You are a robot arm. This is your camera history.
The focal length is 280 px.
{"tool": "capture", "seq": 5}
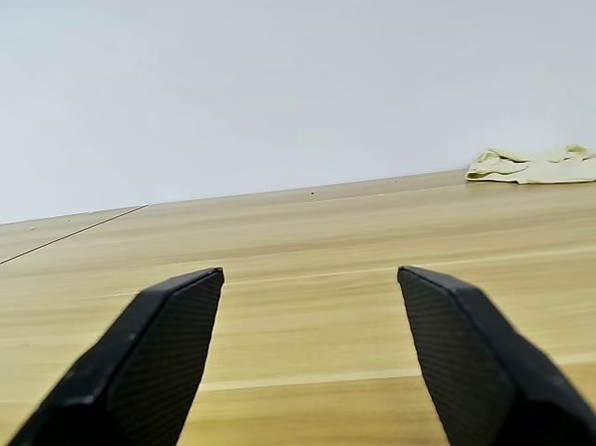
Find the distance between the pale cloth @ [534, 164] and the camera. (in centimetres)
52.2

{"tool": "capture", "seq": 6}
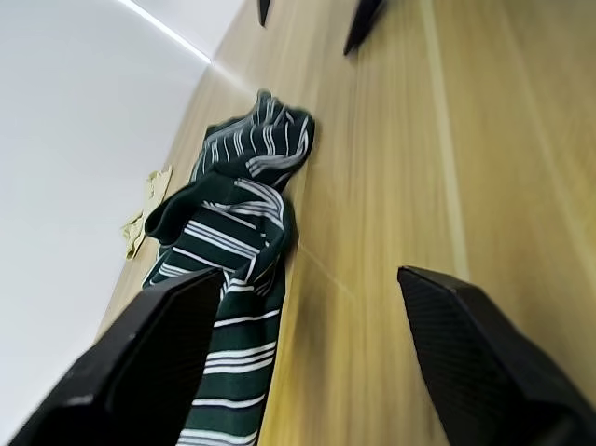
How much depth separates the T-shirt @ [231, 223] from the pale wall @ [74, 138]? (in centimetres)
47.2

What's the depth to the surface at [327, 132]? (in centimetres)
23.9

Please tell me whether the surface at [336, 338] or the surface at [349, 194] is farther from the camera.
surface at [349, 194]

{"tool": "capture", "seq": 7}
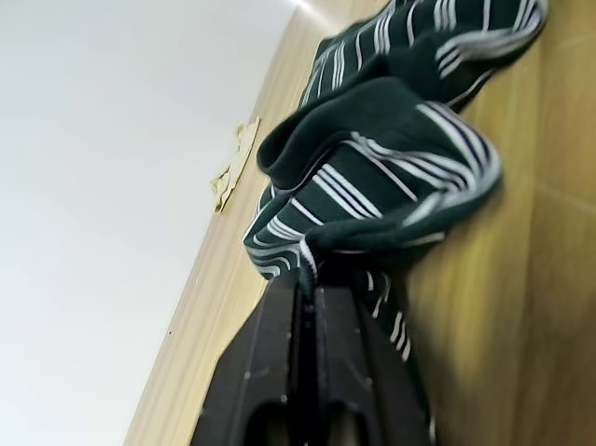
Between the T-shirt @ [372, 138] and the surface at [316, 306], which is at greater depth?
T-shirt @ [372, 138]

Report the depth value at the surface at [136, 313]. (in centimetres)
60.5

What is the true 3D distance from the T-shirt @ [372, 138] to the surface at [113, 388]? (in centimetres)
72.2

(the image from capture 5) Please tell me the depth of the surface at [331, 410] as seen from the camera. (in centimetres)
12.9

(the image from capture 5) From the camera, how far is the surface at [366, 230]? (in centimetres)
35.7

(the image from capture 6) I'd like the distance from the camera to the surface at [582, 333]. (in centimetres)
8.2

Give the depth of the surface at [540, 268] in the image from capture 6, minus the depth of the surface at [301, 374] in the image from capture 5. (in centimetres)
-5.6

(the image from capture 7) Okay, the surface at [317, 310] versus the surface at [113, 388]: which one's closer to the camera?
surface at [317, 310]

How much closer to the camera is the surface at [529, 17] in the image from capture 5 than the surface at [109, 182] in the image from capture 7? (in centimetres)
12.3

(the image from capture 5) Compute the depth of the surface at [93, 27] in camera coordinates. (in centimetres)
55.3

